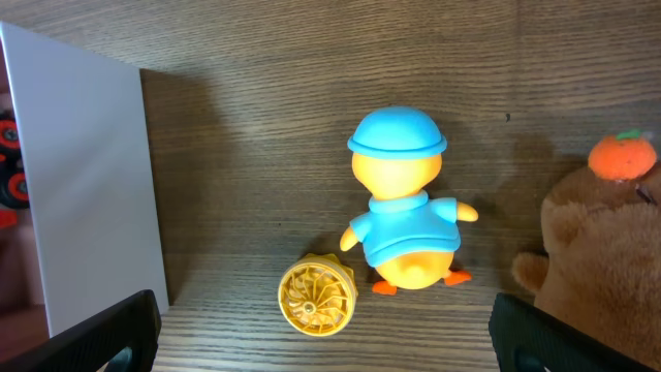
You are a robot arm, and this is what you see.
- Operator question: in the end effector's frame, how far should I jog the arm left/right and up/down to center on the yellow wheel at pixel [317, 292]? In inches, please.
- left by 0.3 in, down by 3.1 in
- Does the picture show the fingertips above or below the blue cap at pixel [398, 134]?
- below
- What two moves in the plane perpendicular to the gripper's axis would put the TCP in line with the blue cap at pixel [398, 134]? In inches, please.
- right by 1.4 in, up by 0.9 in
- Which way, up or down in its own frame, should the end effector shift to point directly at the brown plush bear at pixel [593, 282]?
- down
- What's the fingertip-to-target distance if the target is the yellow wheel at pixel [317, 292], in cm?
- 12.3 cm
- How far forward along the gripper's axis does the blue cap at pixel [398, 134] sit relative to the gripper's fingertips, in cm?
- 9.7 cm
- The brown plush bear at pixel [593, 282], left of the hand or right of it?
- right
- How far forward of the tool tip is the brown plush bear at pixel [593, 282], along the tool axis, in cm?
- 4.4 cm
